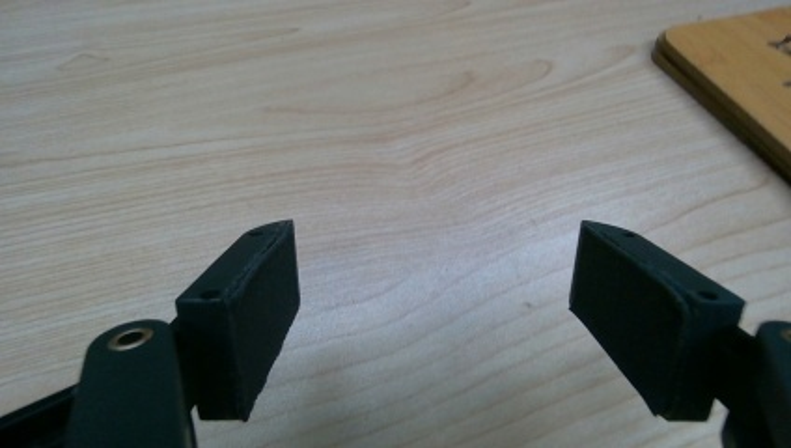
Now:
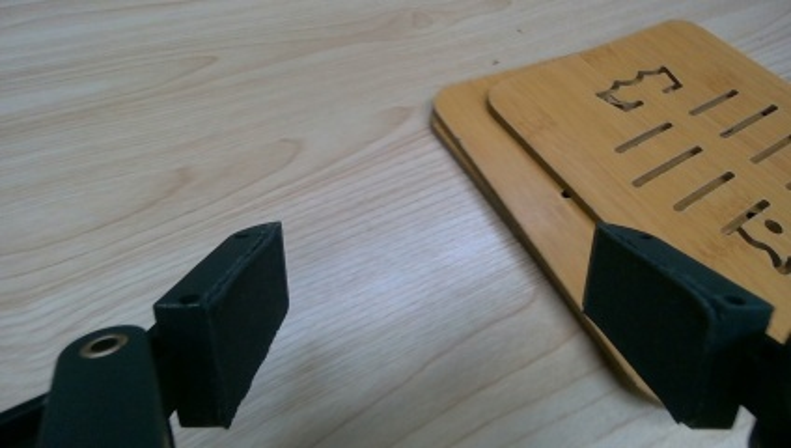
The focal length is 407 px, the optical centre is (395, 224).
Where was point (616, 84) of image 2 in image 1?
out of view
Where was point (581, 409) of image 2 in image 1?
out of view
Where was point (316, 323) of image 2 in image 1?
[592, 178]
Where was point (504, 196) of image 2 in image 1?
[732, 108]
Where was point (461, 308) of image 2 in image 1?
[702, 182]
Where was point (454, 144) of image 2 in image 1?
[679, 71]
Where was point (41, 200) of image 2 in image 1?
[377, 82]
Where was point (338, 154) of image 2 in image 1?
[582, 73]
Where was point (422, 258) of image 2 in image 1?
[664, 147]
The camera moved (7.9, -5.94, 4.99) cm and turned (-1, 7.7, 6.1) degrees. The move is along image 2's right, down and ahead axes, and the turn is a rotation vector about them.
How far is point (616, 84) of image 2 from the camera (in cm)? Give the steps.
In image 1: out of view, so can't triangulate
Depth ≈ 18.5 cm
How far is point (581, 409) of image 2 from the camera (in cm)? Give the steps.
In image 1: out of view, so can't triangulate
Depth ≈ 11.7 cm
